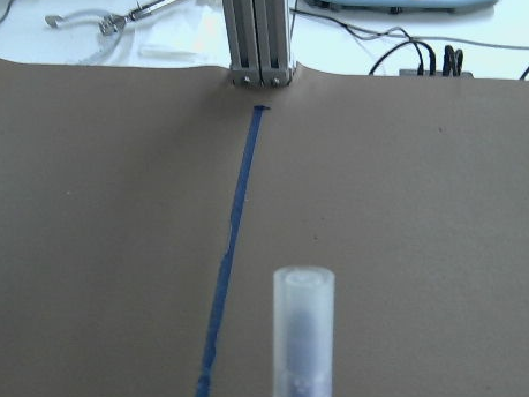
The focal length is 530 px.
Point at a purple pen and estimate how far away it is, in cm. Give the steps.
Position in the image: (303, 287)
Edge pixels: (274, 357), (332, 358)
Size in the image = sqrt((332 - 274)^2 + (358 - 357)^2) = 58 px
Actual size ≈ 1.5 cm
Distance = focal length * actual size / size in the image = 530 * 1.5 / 58 = 13.7 cm
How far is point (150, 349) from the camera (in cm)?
41.3
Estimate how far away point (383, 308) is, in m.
0.417
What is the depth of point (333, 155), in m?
0.519
